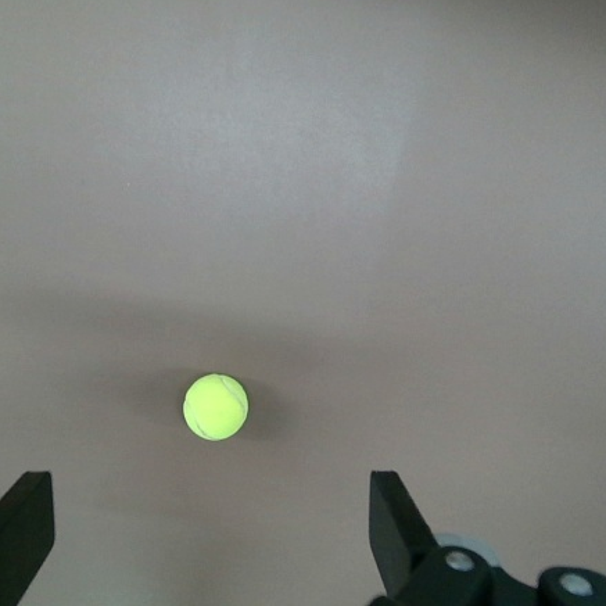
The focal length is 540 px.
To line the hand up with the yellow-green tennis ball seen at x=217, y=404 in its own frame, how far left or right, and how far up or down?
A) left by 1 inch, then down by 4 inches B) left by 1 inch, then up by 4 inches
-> A
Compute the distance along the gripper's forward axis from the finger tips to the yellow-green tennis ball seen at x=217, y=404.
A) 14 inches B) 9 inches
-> A
